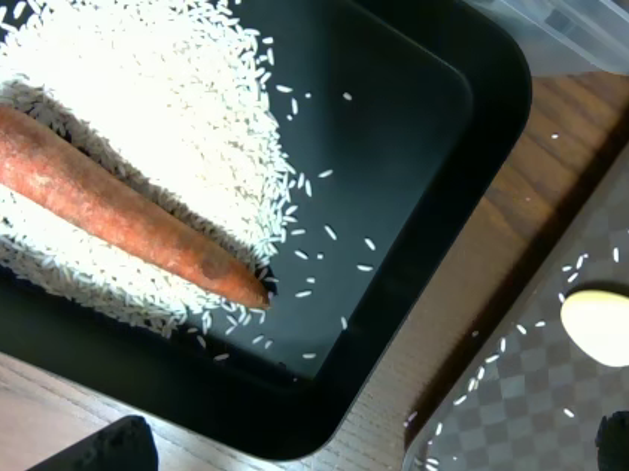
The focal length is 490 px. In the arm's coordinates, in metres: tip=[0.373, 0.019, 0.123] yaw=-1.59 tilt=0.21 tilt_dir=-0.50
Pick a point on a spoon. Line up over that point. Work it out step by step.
Spoon: at (610, 322)
Where the gripper would land: (343, 268)
Error right in the image ≈ 0.131 m
Error up in the image ≈ -0.028 m
Image right, in the arm's axes = (cos(yaw), sin(yaw)) = (cos(-1.59), sin(-1.59)) = (-0.019, -1.000)
Image up, in the arm's axes = (-sin(yaw), cos(yaw)) = (1.000, -0.019)
Move = error right · image right + error up · image up = 0.131 · (-0.019, -1.000) + (-0.028) · (1.000, -0.019) = (-0.030, -0.130) m
Target = tip + move = (0.373, 0.019) + (-0.030, -0.130) = (0.343, -0.111) m
Distance to move = √((-0.030)² + (-0.130)²) = 0.133 m
Lined up before moving (within 0.02 m)? 0.133 ≥ 0.02, so no
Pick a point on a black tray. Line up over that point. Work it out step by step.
Black tray: at (415, 142)
Where the gripper would land: (343, 268)
Error right in the image ≈ 0.031 m
Error up in the image ≈ 0.056 m
Image right, in the arm's axes = (cos(yaw), sin(yaw)) = (cos(-1.59), sin(-1.59)) = (-0.019, -1.000)
Image up, in the arm's axes = (-sin(yaw), cos(yaw)) = (1.000, -0.019)
Move = error right · image right + error up · image up = 0.031 · (-0.019, -1.000) + 0.056 · (1.000, -0.019) = (0.055, -0.032) m
Target = tip + move = (0.373, 0.019) + (0.055, -0.032) = (0.428, -0.013) m
Distance to move = √(0.055² + (-0.032)²) = 0.064 m
Lined up before moving (within 0.02 m)? 0.064 ≥ 0.02, so no
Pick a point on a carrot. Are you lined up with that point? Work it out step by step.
Carrot: at (6, 143)
Where the gripper would land: (343, 268)
Error right in the image ≈ -0.119 m
Error up in the image ≈ 0.054 m
Image right, in the arm's axes = (cos(yaw), sin(yaw)) = (cos(-1.59), sin(-1.59)) = (-0.019, -1.000)
Image up, in the arm's axes = (-sin(yaw), cos(yaw)) = (1.000, -0.019)
Move = error right · image right + error up · image up = -0.119 · (-0.019, -1.000) + 0.054 · (1.000, -0.019) = (0.056, 0.118) m
Target = tip + move = (0.373, 0.019) + (0.056, 0.118) = (0.429, 0.137) m
Distance to move = √(0.056² + 0.118²) = 0.131 m
Lined up (within 0.02 m)? 0.131 ≥ 0.02, so no
